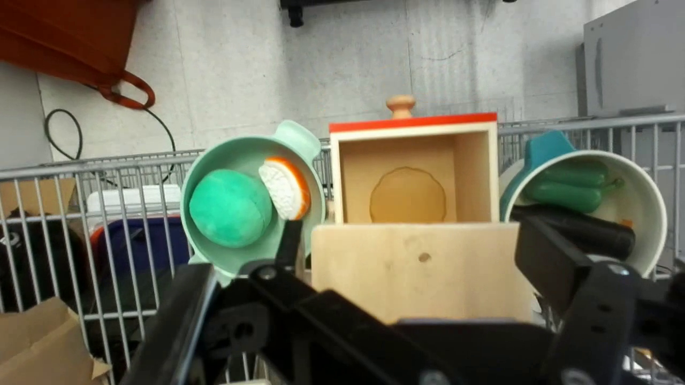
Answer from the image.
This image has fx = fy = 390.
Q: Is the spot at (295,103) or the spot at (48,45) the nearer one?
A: The spot at (48,45), I think.
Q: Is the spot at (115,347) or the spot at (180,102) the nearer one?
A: The spot at (115,347), I think.
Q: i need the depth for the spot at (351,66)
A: 103.0 cm or so.
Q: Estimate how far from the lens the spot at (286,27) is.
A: I'd say 102.3 cm.
